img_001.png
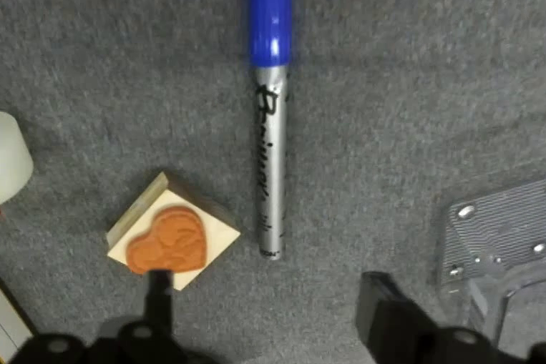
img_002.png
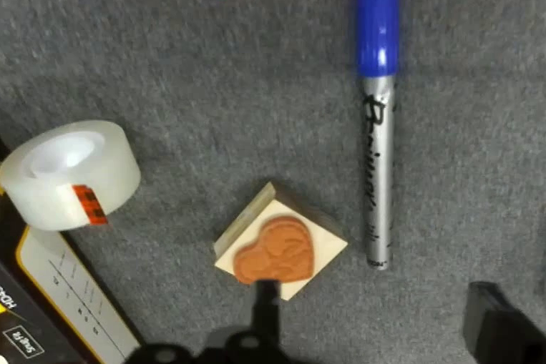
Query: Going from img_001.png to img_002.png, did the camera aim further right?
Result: no
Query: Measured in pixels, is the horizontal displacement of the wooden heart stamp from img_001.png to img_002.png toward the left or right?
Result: right
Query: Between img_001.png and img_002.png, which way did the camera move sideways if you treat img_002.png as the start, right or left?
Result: right
